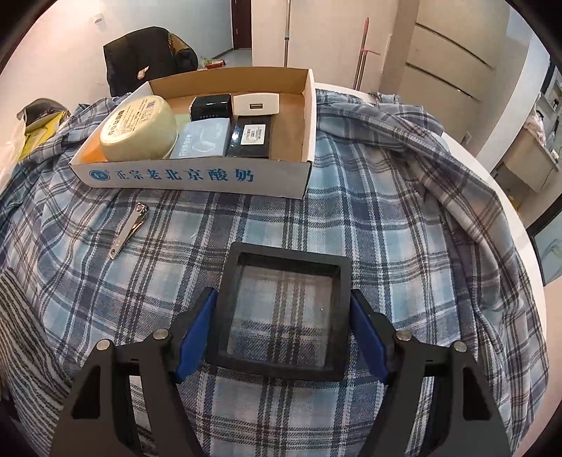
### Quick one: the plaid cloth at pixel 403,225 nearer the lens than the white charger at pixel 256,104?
Yes

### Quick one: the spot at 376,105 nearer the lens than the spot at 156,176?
No

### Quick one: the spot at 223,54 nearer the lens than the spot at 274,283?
No

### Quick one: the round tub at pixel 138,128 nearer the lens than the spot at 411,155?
Yes

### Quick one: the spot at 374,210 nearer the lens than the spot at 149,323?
No

